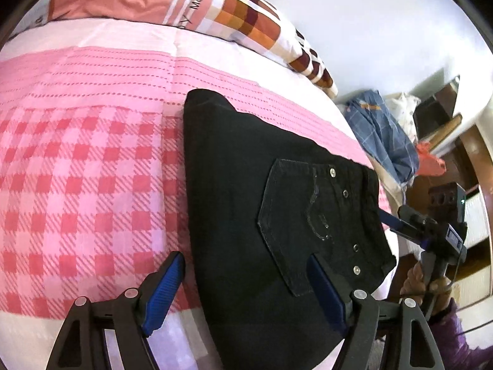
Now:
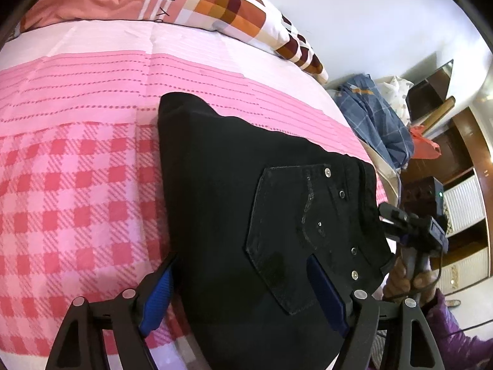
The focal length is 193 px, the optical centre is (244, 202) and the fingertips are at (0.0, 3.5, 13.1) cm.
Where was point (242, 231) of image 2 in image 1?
[255, 205]
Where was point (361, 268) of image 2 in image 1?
[361, 267]
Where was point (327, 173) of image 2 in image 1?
[332, 173]
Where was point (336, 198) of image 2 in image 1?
[340, 197]
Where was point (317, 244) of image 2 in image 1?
[321, 235]
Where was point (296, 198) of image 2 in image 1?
[304, 191]
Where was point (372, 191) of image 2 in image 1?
[374, 195]
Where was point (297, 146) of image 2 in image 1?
[305, 146]
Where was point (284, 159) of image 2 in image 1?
[294, 157]
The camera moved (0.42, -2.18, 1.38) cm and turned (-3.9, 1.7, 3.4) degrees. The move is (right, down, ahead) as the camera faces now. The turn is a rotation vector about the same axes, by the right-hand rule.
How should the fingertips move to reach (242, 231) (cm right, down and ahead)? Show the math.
In image 1: (255, 205)
Lens distortion: small
Corrected for the turn = (255, 205) rotated by (3.9, -1.7, -3.4) degrees = (249, 191)
Disparity in y = 191 - 231 = -40 px
Pixels from centre = 191 - 202 = -11 px
Depth = (focal length * move down - pixels from centre * move ahead) / disparity = (193 * (-2.18) - (-11) * 1.38) / (-40) = (-420.74 - (-15.18)) / (-40) = -405.56 / (-40) = 10.1 cm
Right of the camera = (x - centre x) * depth / focal length = (242 - 244) * 10.1 / 193 = -0.1 cm
Down from the camera = (y - centre y) * depth / focal length = (231 - 202) * 10.1 / 193 = 1.5 cm
Offset = (right, down, depth) - fingertips = (-0.1, 1.5, 10.1) - (0.0, 3.5, 13.1) = (-0.1, -2.0, -3.0) cm
Between the fingers? no
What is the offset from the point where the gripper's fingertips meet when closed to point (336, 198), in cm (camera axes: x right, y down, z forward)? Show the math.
In image 1: (340, 197)
Lens distortion: too large to triangulate
Depth by eye: about 17.6 cm
Right of the camera: about 9.1 cm
Down from the camera: about -0.3 cm
Offset = (right, down, depth) - fingertips = (9.1, -0.3, 17.6) - (0.0, 3.5, 13.1) = (9.1, -3.8, 4.5) cm
Between the fingers? no
